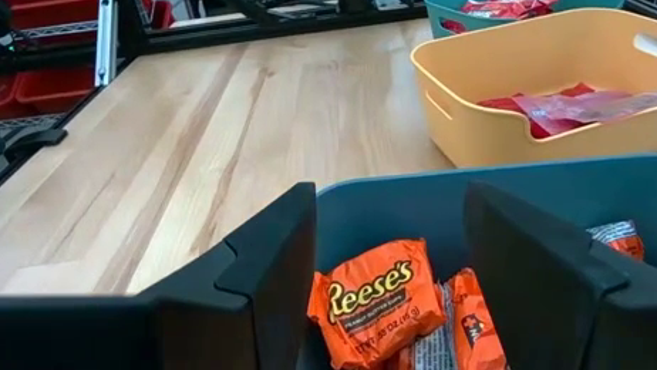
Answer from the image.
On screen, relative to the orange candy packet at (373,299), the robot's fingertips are higher.
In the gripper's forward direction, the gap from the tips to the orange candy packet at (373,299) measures 7.2 centimeters.
